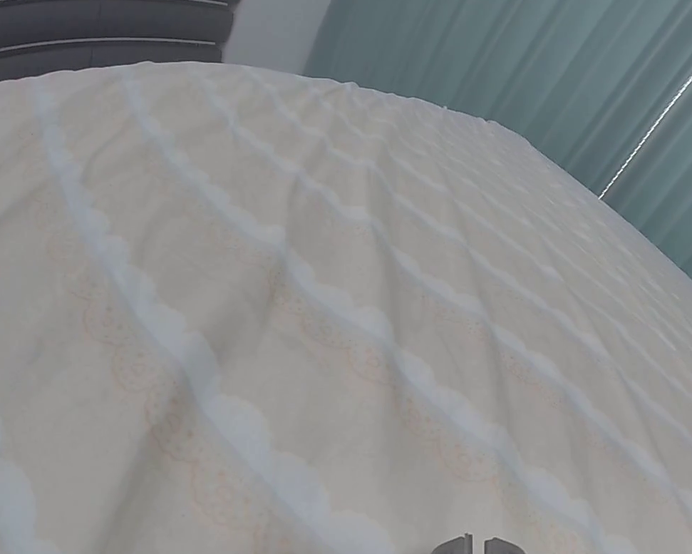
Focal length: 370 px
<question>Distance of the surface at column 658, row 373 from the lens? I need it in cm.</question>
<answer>Roughly 24.4 centimeters from the viewpoint.</answer>
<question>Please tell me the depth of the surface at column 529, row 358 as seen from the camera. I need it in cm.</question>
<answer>Roughly 20.1 centimeters from the viewpoint.</answer>
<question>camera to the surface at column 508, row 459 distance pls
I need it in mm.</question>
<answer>Close to 138 millimeters.</answer>
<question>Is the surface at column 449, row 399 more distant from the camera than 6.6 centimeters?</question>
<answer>yes</answer>
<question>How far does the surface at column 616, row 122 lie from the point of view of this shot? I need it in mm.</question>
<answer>Roughly 1085 millimeters from the viewpoint.</answer>
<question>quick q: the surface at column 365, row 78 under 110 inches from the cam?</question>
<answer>yes</answer>
